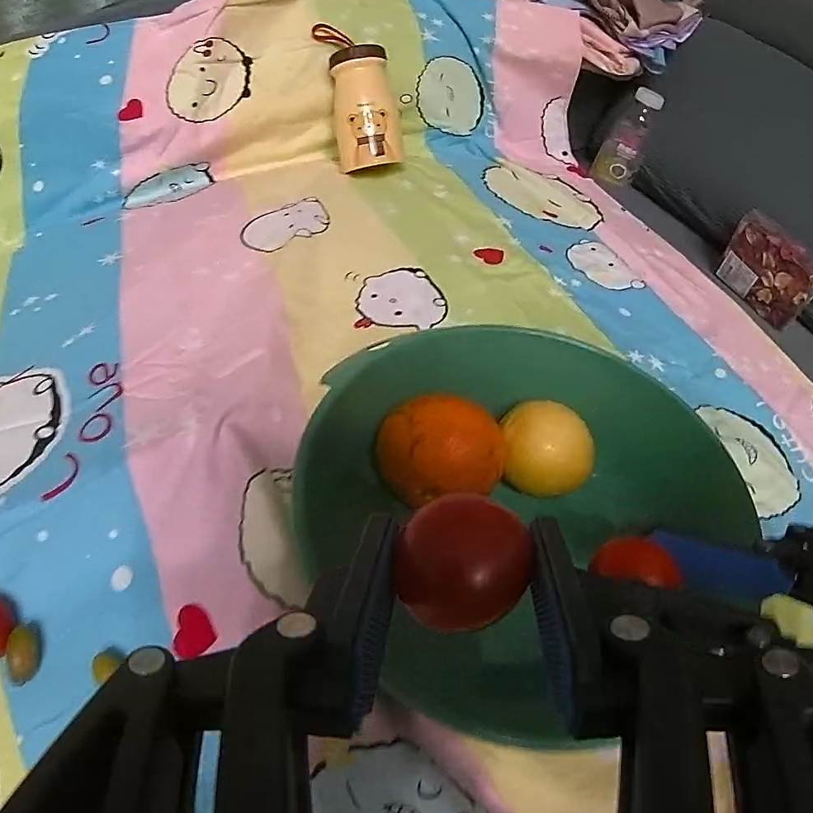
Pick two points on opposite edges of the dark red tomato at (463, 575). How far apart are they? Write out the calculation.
Physical size ≈ 3.1 cm
Edges: (463, 493), (463, 631)
Size in the image = 631 − 493 = 138 px
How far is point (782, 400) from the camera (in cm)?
42.8
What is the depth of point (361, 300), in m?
0.359
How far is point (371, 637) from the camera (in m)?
0.083
